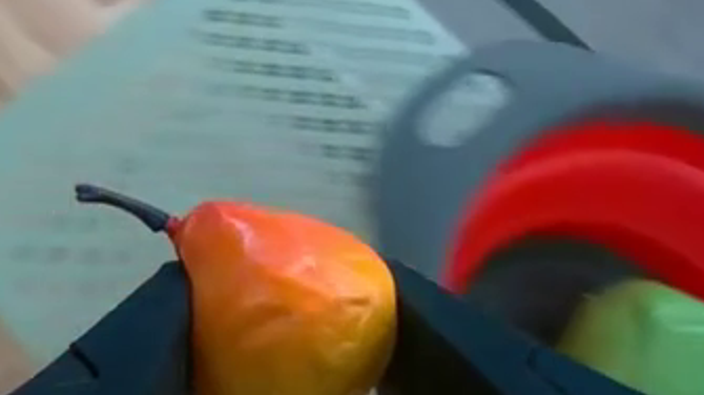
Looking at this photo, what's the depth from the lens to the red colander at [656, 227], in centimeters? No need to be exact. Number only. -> 27
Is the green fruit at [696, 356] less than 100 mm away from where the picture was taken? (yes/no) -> no
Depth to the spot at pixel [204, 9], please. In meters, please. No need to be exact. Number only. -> 0.27
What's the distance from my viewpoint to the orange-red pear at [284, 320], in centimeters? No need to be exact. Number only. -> 9
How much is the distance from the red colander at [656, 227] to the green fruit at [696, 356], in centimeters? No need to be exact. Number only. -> 7
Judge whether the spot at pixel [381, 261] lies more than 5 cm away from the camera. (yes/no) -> yes
